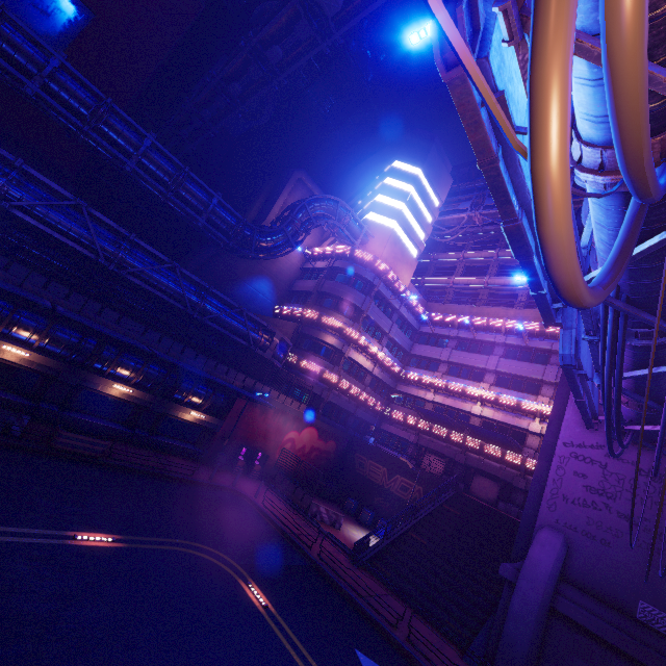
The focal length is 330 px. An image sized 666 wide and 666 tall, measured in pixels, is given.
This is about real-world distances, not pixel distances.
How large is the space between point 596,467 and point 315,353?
22039 millimetres

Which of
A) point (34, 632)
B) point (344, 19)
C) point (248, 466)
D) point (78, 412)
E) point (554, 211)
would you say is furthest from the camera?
point (248, 466)

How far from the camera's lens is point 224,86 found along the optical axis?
2330 centimetres

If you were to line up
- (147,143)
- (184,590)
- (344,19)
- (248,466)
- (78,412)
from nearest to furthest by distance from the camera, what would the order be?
1. (184,590)
2. (344,19)
3. (78,412)
4. (147,143)
5. (248,466)

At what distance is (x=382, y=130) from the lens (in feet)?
198

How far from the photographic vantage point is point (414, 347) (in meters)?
39.6

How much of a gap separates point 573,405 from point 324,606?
14.4 metres

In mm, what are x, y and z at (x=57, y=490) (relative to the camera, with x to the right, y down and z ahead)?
(-10158, 5818, 12289)

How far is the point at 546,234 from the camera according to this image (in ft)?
6.72

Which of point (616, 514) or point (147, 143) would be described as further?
point (147, 143)

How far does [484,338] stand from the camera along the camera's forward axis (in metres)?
34.7

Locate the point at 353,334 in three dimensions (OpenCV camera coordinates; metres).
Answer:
(1.95, 0.15, 32.03)

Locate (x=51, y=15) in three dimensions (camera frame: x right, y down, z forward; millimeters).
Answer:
(-20512, -23166, 24266)

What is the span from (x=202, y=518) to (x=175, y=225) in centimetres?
3530

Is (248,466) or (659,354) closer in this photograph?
(659,354)

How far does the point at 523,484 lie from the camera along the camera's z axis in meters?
26.7

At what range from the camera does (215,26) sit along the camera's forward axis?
4934 centimetres

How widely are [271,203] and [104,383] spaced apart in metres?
23.7

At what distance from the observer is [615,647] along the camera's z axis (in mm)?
11750

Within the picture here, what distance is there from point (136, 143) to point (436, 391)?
1299 inches

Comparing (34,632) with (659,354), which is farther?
(659,354)

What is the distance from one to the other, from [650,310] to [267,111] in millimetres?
40417

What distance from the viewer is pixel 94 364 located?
62.0 feet
